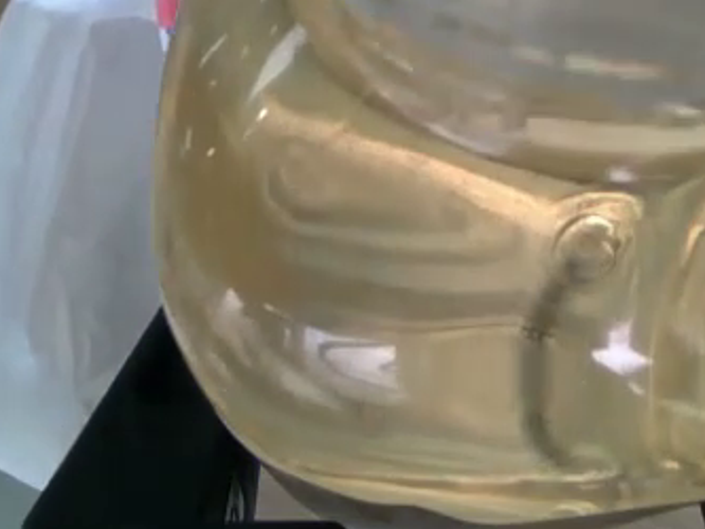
depth to the bag at pixel (58, 250) (m): 0.495
lens-to-spot at pixel (51, 386) distance (m): 0.438
distance the bag at pixel (58, 250) to the spot at pixel (104, 41) (m): 0.155
